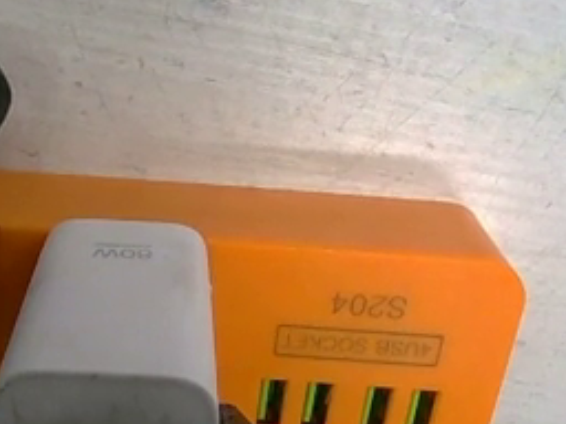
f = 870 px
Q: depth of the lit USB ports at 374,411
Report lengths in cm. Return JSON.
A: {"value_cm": 18.3}
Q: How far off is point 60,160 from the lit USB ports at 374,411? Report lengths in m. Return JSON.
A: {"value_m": 0.086}
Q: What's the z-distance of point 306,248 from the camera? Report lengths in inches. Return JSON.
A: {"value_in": 6.5}
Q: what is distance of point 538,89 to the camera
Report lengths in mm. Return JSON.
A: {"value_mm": 193}
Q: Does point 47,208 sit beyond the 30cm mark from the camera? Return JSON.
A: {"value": false}
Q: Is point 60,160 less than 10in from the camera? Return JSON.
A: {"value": true}
